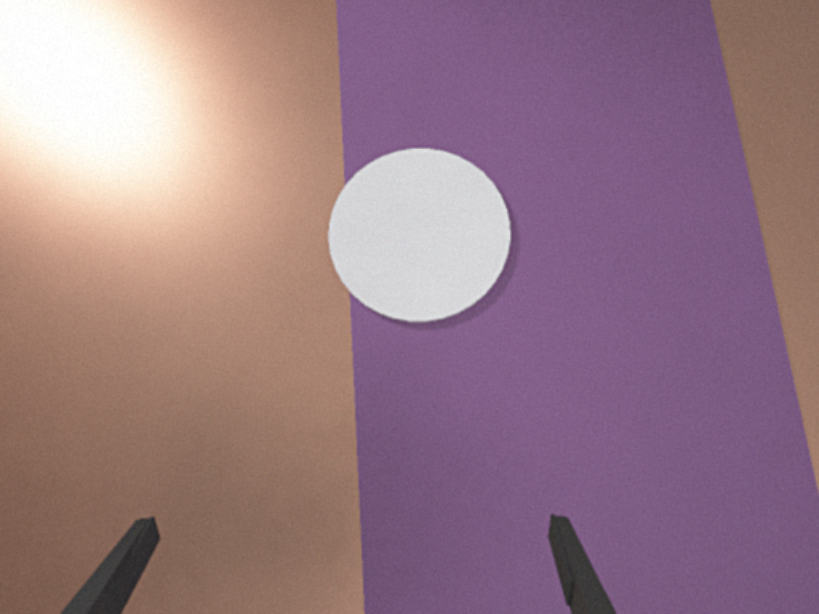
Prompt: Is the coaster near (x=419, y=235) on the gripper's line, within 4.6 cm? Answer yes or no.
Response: Yes.

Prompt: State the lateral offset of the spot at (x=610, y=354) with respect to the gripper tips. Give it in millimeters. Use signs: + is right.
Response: 111

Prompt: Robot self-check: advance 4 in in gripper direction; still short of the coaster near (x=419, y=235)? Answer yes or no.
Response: Yes.

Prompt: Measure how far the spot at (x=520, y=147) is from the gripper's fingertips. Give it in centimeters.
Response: 21.5

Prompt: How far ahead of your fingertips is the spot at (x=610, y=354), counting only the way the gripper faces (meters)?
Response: 0.123

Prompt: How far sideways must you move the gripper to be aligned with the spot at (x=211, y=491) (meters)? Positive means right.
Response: -0.080

